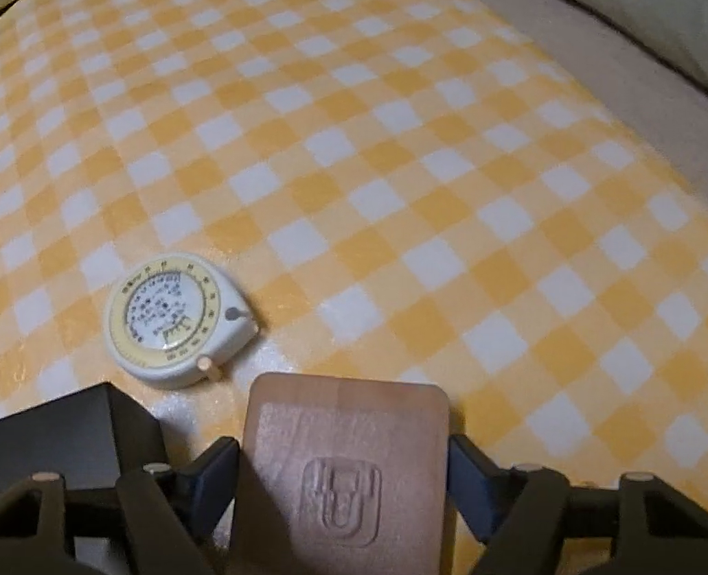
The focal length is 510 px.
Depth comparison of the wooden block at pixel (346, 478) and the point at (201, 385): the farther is the point at (201, 385).
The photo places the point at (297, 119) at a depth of 9.4 in.
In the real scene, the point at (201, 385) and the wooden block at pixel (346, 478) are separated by 3.0 in, point to point.
